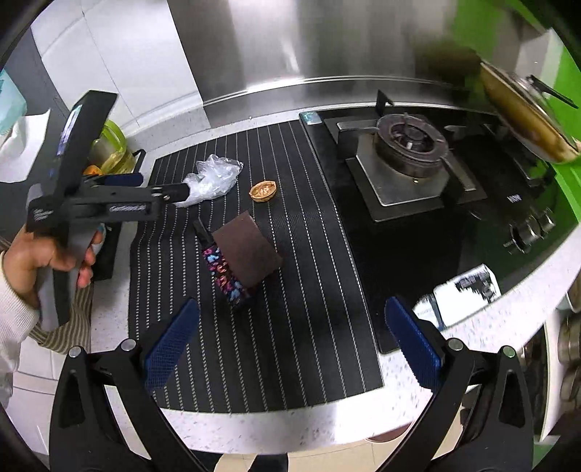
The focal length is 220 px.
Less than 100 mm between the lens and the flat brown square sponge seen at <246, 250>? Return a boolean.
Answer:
false
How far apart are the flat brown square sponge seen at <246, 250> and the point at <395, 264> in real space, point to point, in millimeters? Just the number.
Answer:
166
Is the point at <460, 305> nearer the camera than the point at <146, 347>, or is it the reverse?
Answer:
point at <146, 347>
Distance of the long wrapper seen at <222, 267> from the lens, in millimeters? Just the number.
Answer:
231
